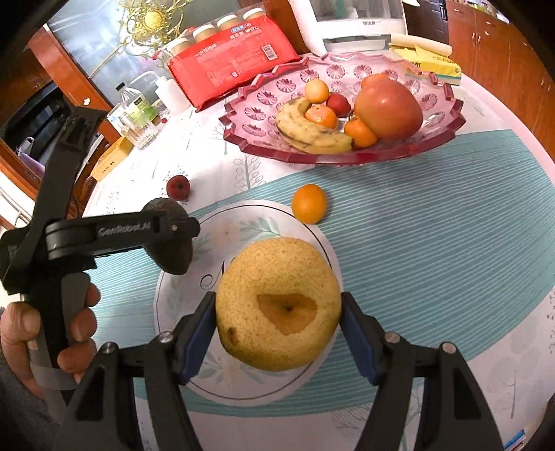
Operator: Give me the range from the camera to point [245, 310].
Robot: 0.092 metres
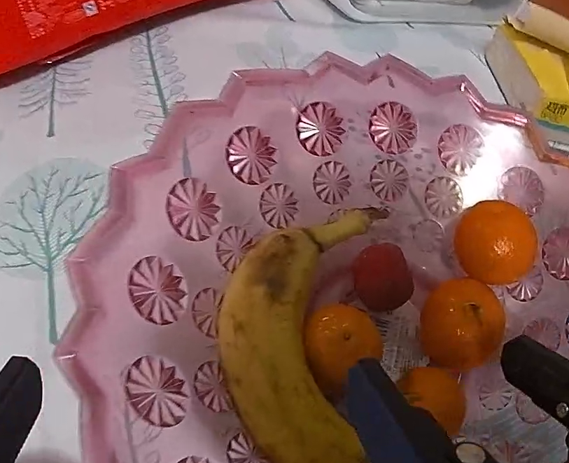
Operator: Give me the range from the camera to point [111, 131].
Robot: 0.276 metres
